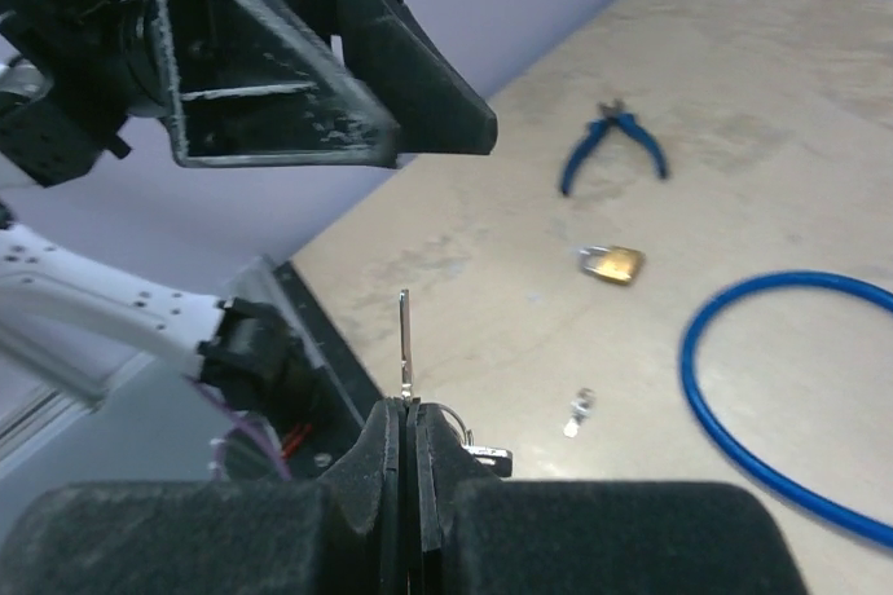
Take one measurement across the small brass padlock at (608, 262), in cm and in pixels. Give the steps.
True size ≈ 6.3 cm
Edge pixels: (580, 257), (640, 269)
Size in the image = √((640 − 580)² + (269 − 257)²) = 61 px
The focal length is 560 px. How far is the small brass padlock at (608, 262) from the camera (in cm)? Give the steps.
Distance from the camera = focal length × true size / size in the image = 560 × 6.3 / 61 = 57.8 cm
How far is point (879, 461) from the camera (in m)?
0.365
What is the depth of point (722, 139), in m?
0.585
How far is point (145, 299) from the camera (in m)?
0.485
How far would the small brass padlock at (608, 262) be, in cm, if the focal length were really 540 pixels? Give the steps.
Distance from the camera = focal length × true size / size in the image = 540 × 6.3 / 61 = 55.8 cm
